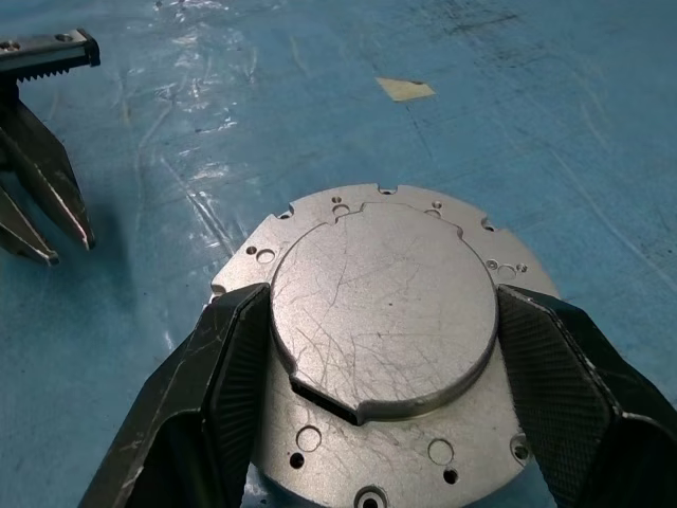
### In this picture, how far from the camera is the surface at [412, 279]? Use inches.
3.9 in or so.

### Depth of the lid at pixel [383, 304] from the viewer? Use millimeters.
Its depth is about 95 mm.

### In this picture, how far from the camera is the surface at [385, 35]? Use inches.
The camera is 10.8 in from the surface at [385, 35].

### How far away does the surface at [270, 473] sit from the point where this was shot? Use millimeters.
I'd say 78 mm.

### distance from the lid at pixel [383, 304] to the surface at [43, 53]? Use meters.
Looks like 0.162 m.

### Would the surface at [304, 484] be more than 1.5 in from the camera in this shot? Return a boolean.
true

